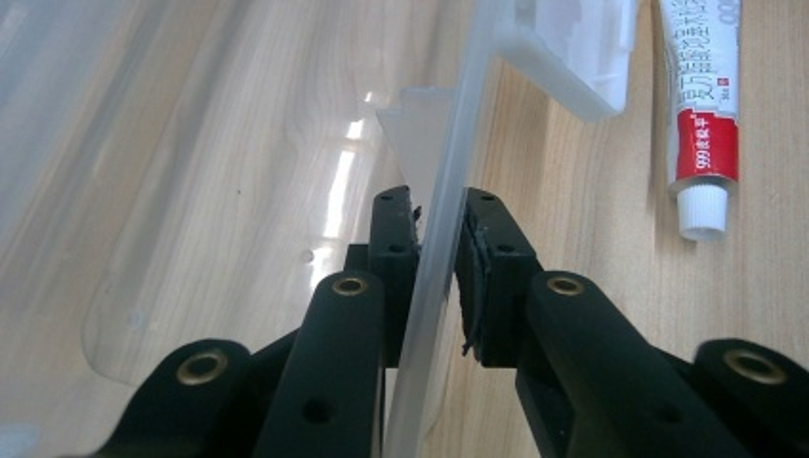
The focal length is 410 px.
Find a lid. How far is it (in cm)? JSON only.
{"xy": [703, 197], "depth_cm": 14.5}
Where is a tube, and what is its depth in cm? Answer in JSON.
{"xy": [701, 21], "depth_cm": 16.9}
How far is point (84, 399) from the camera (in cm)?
18.7
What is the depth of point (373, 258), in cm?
8.2
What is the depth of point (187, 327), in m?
0.19
